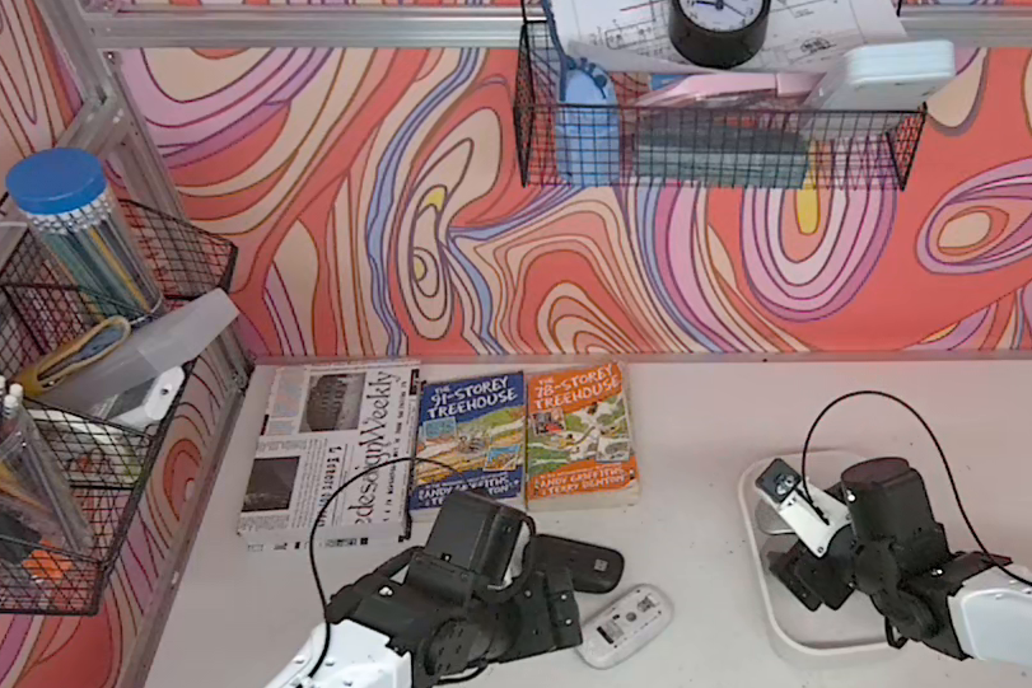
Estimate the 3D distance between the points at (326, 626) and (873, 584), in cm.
44.2
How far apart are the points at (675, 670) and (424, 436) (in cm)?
41.7
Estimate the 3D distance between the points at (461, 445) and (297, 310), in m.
0.305
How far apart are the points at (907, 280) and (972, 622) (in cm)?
62.2
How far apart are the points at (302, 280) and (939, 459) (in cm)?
80.9
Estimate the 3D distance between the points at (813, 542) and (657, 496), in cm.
27.8
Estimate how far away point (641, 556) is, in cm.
103.0
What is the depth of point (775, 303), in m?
1.204
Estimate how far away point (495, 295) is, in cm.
118.9
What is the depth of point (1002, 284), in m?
1.184
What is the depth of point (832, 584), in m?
0.855
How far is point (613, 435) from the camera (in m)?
1.109
